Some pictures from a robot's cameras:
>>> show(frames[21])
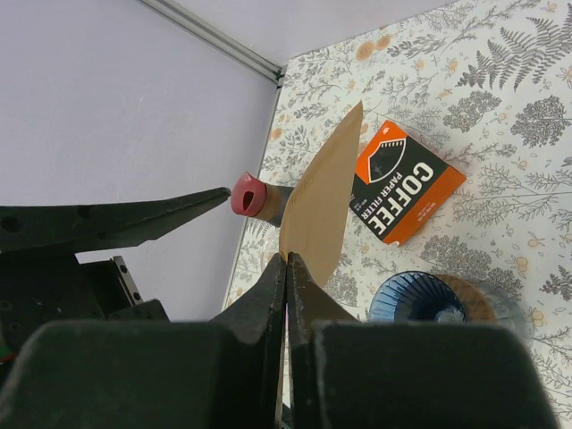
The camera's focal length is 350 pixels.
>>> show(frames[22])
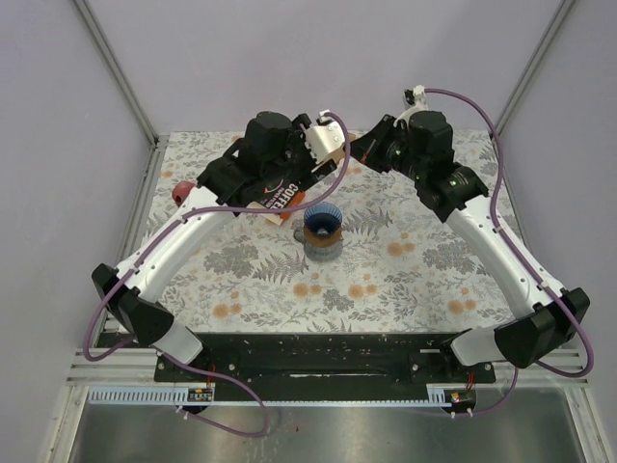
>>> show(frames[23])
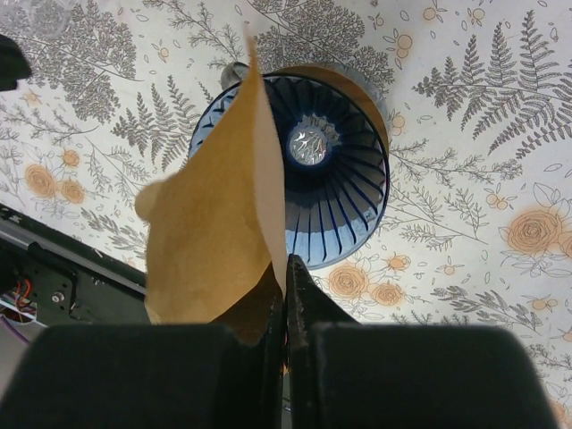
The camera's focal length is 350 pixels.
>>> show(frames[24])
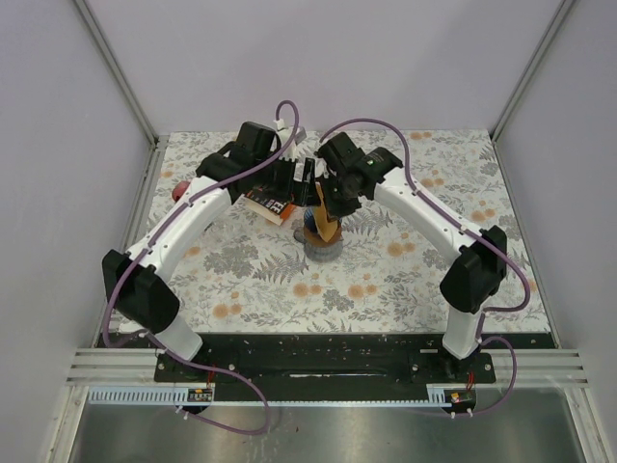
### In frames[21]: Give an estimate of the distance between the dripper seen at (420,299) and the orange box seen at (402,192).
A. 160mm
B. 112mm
A. 160mm

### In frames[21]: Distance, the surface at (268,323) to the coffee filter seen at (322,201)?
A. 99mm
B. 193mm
A. 99mm

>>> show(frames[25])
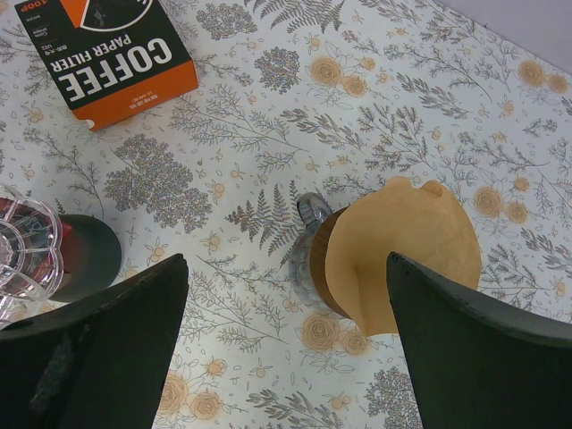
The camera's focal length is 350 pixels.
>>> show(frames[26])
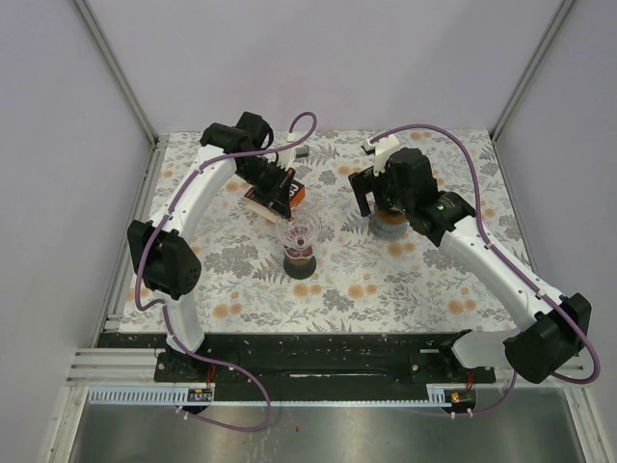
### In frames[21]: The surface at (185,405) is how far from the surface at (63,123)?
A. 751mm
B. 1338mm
A. 751mm

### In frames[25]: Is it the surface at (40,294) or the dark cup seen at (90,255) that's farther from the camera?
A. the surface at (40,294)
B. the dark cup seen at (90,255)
B. the dark cup seen at (90,255)

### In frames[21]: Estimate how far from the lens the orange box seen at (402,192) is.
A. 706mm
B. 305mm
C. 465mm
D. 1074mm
C. 465mm

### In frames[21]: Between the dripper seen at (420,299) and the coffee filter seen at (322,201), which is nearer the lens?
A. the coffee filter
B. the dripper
A. the coffee filter

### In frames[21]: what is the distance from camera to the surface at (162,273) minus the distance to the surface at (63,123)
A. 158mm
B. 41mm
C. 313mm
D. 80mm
A. 158mm

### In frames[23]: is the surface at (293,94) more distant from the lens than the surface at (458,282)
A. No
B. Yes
A. No

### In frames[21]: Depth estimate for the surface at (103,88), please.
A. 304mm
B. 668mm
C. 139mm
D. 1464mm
B. 668mm

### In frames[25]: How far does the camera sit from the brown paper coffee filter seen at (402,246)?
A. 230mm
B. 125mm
A. 230mm

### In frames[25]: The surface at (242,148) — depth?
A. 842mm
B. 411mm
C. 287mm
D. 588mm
B. 411mm

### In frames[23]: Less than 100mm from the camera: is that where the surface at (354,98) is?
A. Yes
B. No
B. No

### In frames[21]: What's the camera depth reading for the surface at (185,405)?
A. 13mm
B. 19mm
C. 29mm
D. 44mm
C. 29mm

